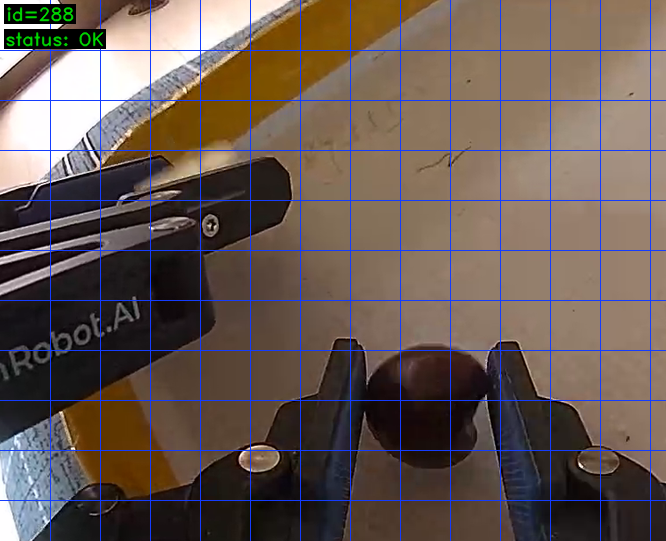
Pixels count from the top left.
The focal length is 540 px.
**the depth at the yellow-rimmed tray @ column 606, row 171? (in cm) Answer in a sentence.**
From the viewpoint of this photo, the yellow-rimmed tray @ column 606, row 171 is 15.9cm away.

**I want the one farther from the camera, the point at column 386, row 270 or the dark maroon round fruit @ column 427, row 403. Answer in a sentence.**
Between the point at column 386, row 270 and the dark maroon round fruit @ column 427, row 403, the object deeper in the scene is the point at column 386, row 270.

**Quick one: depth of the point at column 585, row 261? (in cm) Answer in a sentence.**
The point at column 585, row 261 sits 14.7cm from the camera.

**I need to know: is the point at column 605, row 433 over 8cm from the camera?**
Yes.

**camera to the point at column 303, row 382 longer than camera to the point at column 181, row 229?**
Yes.

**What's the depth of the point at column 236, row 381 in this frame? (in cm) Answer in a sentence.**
From where the picture was taken, the point at column 236, row 381 is about 16.7cm away.

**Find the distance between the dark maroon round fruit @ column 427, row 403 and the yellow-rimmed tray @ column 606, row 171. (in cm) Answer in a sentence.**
The straight-line distance between the dark maroon round fruit @ column 427, row 403 and the yellow-rimmed tray @ column 606, row 171 is 10.5cm.

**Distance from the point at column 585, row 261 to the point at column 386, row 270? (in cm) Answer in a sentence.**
The point at column 585, row 261 lies at a distance from the point at column 386, row 270 of about 6.1cm.

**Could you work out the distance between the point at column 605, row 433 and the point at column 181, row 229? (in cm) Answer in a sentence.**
The distance separating the point at column 605, row 433 and the point at column 181, row 229 is roughly 10.9cm.

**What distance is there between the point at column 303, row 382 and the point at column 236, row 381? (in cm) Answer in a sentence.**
The distance from the point at column 303, row 382 to the point at column 236, row 381 is 2.3cm.

